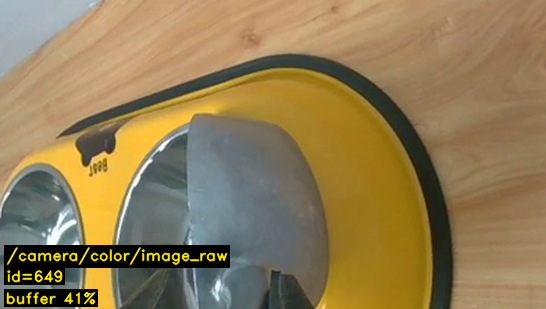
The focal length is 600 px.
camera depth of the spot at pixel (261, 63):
33.2 cm
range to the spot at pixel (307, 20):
31.9 cm
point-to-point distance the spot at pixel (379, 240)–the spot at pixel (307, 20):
13.0 cm
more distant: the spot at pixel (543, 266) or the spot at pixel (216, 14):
the spot at pixel (216, 14)
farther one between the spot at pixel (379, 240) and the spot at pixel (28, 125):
the spot at pixel (28, 125)
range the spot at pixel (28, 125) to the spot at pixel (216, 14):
23.9 cm
